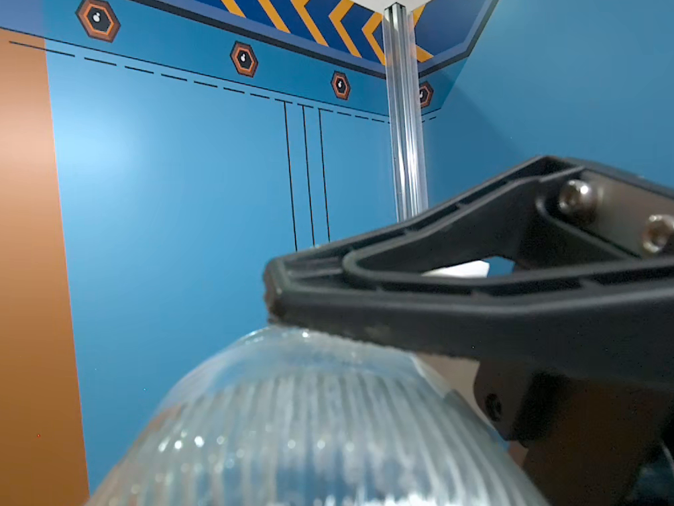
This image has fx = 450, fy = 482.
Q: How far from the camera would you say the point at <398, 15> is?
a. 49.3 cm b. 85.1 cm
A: b
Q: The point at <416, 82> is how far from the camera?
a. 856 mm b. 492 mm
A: a
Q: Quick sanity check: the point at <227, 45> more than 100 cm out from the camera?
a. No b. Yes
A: a
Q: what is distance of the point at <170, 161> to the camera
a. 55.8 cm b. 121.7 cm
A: a
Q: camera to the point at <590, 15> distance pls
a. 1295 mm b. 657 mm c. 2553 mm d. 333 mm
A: b
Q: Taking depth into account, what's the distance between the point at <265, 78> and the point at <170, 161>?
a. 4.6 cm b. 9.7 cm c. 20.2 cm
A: c
